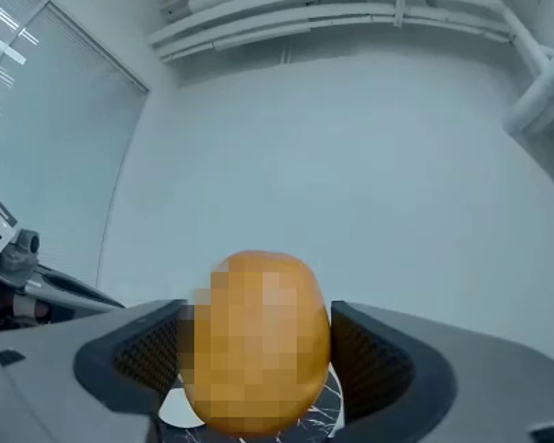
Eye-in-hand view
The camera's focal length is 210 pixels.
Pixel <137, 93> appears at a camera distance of 4.4 ft.
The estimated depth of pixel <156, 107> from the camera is 5.1 ft.
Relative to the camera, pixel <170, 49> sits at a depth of 4.4 ft.
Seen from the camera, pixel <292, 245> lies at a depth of 3.9 ft.
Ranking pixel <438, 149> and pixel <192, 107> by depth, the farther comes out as pixel <192, 107>.
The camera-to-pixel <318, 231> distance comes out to 3.8 ft.
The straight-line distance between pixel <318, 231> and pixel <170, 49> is 6.5 ft.
